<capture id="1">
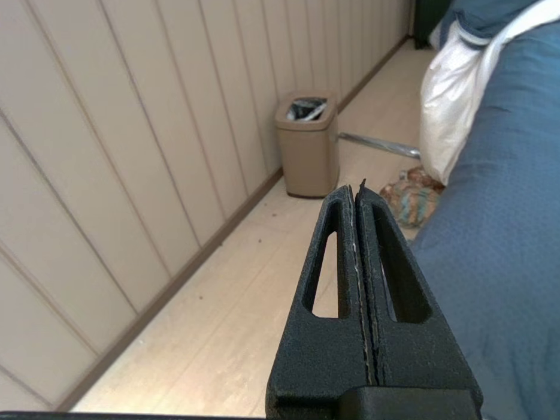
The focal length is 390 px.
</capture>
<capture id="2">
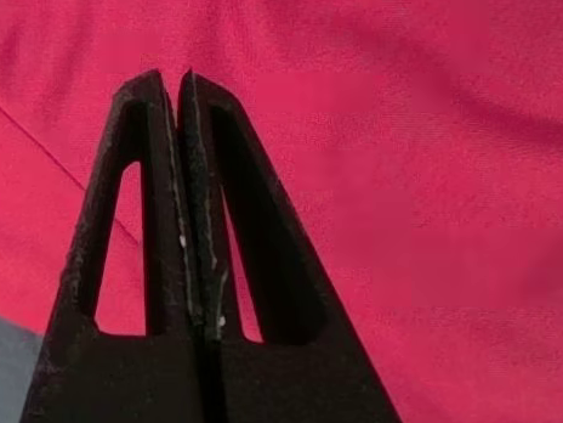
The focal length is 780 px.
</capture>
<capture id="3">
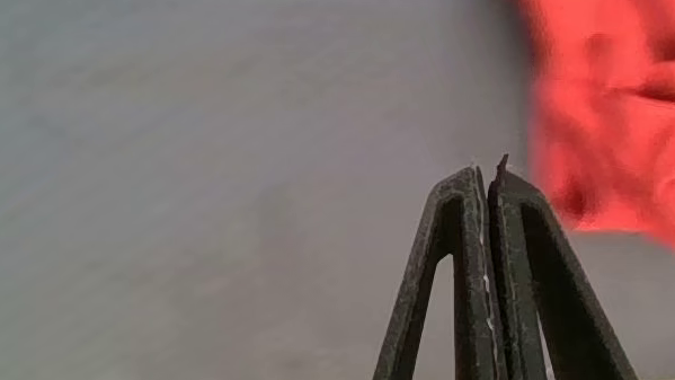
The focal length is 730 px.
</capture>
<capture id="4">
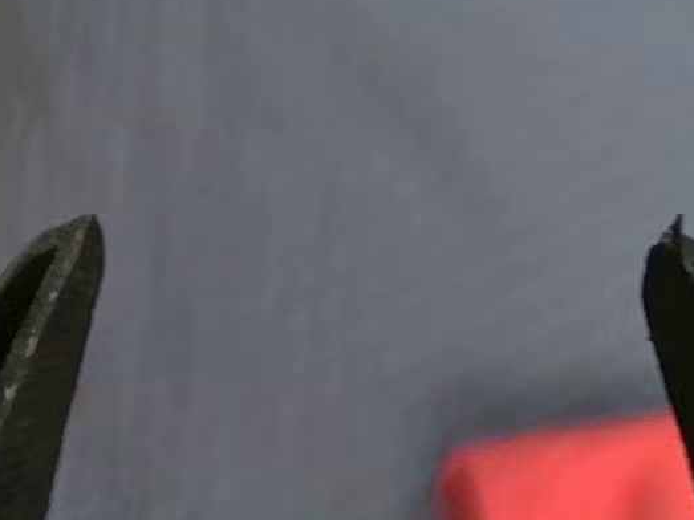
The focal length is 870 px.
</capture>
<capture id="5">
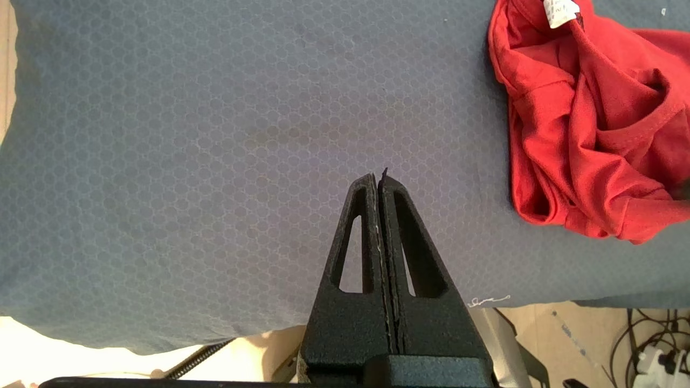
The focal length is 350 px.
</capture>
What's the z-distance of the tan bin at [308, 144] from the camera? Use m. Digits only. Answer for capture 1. 1.135
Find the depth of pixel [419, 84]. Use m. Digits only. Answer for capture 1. 1.685
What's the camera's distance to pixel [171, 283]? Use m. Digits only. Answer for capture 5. 0.210
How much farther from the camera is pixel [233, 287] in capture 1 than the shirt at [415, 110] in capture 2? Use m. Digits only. 0.849
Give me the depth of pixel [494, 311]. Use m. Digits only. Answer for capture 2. 0.206
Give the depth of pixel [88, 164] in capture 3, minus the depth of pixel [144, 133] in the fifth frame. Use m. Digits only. 0.071
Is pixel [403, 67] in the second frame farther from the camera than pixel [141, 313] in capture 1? no
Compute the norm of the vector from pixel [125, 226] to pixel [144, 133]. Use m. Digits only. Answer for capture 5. 0.054
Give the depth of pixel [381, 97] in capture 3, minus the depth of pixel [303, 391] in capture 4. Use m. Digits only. 0.118
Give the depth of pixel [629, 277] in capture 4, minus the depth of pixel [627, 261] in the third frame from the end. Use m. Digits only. -0.121
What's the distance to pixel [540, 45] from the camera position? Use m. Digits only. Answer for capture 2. 0.184
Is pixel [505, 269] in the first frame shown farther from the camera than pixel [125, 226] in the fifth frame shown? yes
